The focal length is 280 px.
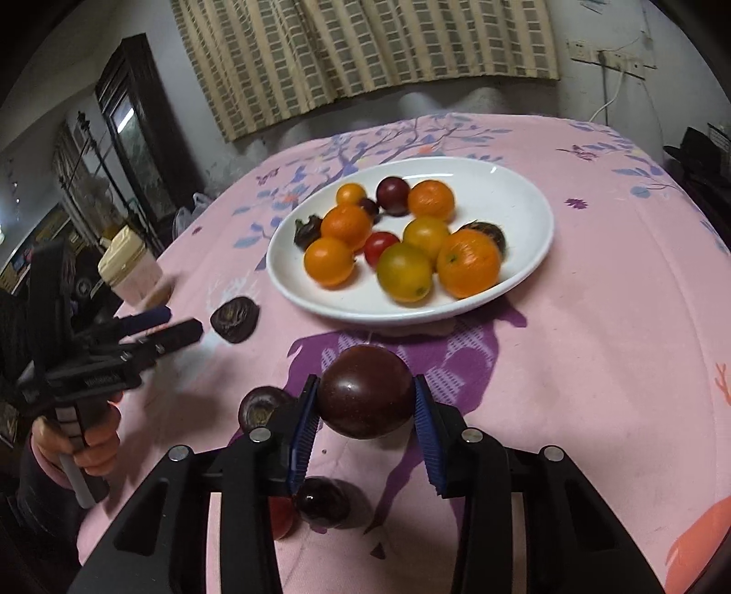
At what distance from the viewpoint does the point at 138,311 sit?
1.028 feet

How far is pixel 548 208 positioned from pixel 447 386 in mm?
164

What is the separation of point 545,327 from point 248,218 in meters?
0.437

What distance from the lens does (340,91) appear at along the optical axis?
790 millimetres

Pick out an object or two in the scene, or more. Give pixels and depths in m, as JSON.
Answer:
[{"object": "dark round fruit", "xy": [261, 407], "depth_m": 0.150}, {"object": "red tomato", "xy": [280, 519], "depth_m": 0.107}, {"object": "dark red plum", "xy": [367, 398], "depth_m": 0.104}]

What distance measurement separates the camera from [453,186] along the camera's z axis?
28.4 cm

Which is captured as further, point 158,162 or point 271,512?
point 158,162

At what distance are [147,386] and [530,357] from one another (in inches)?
13.59

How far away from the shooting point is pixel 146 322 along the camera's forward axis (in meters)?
0.213

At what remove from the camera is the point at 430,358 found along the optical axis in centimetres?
16.7

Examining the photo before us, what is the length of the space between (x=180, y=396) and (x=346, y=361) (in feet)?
0.635

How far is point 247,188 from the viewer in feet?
1.751

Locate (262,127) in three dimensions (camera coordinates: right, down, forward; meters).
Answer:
(-0.453, -0.799, 0.970)

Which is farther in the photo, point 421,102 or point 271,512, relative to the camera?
point 421,102

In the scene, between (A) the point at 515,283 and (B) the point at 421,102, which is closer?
(A) the point at 515,283

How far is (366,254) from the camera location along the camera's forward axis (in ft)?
0.702

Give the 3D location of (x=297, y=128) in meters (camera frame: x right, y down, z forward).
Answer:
(-0.308, -0.805, 1.024)

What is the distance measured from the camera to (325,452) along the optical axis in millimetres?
147
